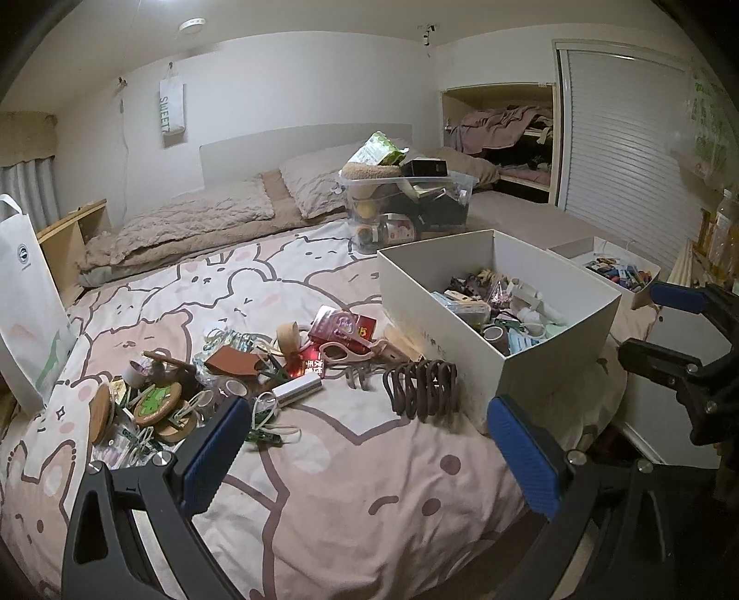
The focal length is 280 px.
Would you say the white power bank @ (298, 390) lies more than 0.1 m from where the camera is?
yes
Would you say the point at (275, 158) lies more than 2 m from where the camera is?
no
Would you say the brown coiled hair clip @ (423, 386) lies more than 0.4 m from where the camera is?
no
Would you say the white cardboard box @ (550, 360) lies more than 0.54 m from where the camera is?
no
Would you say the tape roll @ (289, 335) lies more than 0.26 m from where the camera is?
yes
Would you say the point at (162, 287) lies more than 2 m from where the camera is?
no
